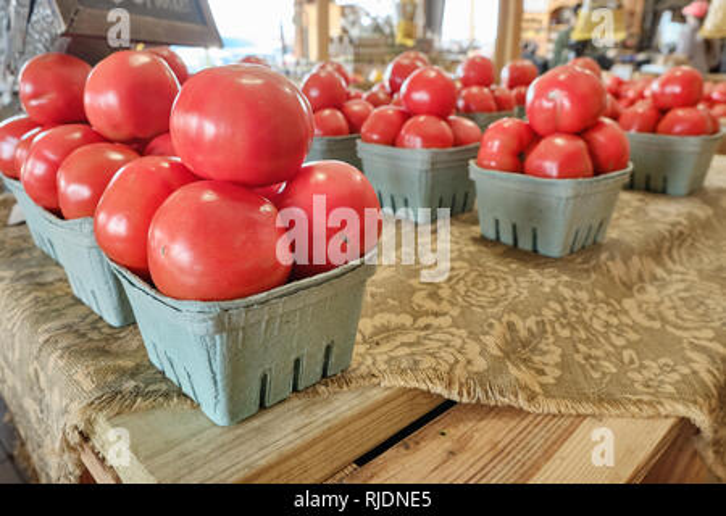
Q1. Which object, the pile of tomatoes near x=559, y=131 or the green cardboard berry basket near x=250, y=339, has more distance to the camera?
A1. the pile of tomatoes

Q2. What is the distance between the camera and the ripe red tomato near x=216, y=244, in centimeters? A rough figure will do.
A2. about 36 cm

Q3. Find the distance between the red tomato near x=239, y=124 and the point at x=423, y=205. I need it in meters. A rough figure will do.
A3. about 0.40 m

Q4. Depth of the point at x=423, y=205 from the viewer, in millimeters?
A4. about 741 mm

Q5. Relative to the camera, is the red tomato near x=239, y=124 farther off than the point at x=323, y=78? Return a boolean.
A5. false

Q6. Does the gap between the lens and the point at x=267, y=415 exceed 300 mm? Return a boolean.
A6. true

